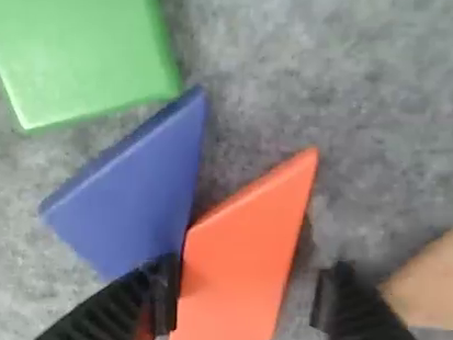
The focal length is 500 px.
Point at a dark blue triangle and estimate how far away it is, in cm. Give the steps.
Position in the image: (134, 191)
Edges: (115, 144), (182, 238)
Apparent size = sqrt((182 - 115)^2 + (238 - 144)^2) = 115 px
Actual size: about 2.7 cm
Distance from the camera = focal length * actual size / apparent size = 500 * 2.7 / 115 = 11.7 cm
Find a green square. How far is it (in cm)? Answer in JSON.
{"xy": [71, 25], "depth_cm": 9.8}
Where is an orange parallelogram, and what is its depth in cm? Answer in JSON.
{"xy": [236, 257], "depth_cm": 11.8}
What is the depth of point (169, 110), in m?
0.11
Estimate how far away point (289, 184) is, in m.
0.11
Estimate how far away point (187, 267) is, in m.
0.12
